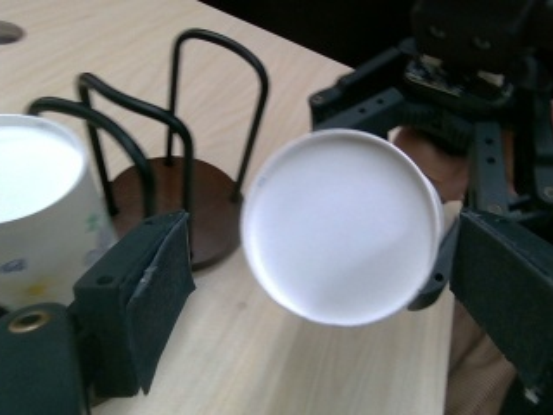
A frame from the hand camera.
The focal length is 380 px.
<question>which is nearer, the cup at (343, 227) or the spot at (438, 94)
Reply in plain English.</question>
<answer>The cup at (343, 227) is nearer the lens.</answer>
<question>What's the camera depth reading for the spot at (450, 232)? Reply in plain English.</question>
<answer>Depth: 5.5in.</answer>
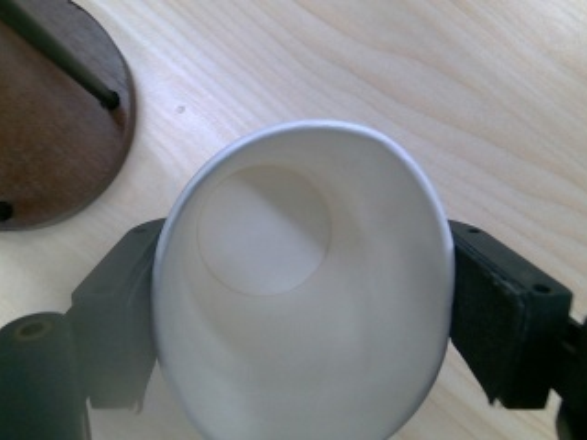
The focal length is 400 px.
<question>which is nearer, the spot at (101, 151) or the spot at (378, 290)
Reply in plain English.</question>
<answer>The spot at (378, 290) is nearer the lens.</answer>
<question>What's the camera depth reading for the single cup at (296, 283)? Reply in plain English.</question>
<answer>Depth: 6.1in.</answer>
